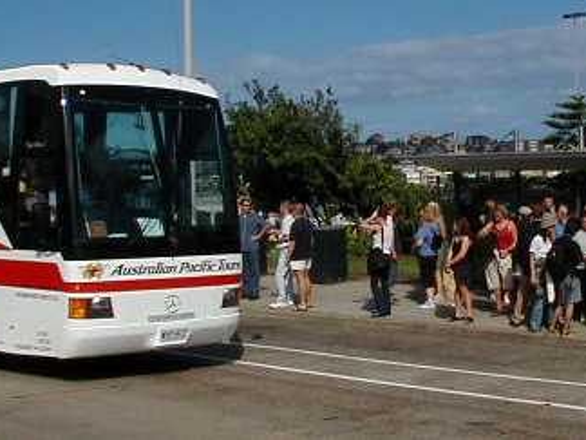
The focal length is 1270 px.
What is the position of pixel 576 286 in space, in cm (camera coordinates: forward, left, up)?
(1577, -357, -85)

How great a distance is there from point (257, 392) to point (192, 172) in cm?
242

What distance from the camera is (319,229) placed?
23893mm

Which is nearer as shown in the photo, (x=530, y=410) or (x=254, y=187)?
(x=530, y=410)

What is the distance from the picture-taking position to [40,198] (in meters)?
12.3

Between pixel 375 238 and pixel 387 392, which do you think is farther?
pixel 375 238

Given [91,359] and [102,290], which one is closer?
[102,290]

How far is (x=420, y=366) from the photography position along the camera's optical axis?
13637mm

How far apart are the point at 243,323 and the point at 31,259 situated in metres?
6.56

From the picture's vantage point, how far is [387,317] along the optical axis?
709 inches

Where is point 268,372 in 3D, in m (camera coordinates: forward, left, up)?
(13.24, 0.25, -1.58)

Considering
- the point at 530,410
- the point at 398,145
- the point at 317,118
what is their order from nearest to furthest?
the point at 530,410, the point at 317,118, the point at 398,145

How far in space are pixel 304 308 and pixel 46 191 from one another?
7.91 m

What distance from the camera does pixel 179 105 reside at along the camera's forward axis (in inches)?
512

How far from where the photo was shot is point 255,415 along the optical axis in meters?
10.5

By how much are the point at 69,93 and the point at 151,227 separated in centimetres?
150

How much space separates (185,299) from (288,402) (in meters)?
2.00

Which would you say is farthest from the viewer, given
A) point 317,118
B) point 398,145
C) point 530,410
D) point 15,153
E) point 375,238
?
point 398,145

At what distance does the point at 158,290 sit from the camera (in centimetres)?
1244

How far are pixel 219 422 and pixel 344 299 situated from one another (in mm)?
10888

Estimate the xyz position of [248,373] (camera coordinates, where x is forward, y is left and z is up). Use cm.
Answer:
(1311, 45, -158)

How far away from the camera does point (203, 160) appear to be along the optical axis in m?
13.0

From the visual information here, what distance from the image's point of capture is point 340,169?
44.1 metres
